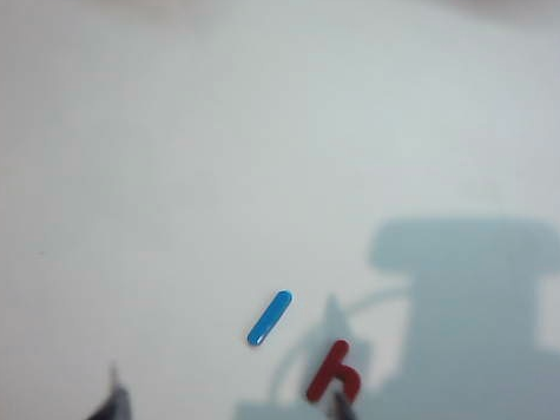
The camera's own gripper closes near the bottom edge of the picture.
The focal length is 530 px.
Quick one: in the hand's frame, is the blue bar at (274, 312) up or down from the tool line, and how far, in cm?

11.5 down

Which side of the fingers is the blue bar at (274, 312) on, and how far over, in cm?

0.5 to the right

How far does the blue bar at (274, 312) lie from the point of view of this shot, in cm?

27.6

